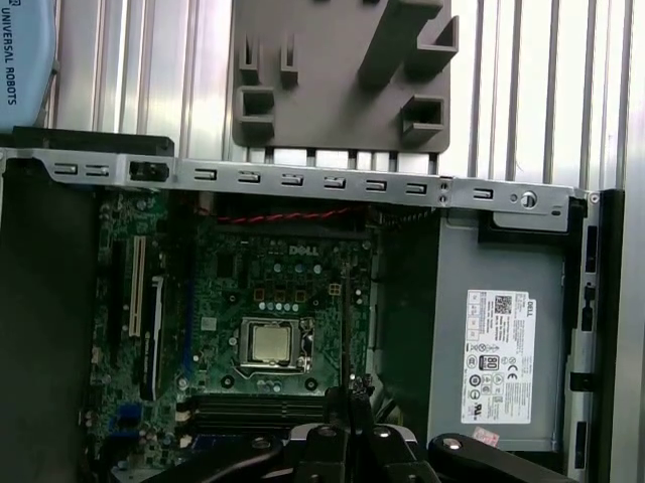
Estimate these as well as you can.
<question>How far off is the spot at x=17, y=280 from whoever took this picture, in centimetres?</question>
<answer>24.9 centimeters.</answer>
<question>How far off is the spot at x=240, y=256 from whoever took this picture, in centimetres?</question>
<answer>35.8 centimeters.</answer>
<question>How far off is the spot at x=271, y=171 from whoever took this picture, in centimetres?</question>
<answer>20.5 centimeters.</answer>
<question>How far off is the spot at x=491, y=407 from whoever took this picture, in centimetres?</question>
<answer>23.0 centimeters.</answer>
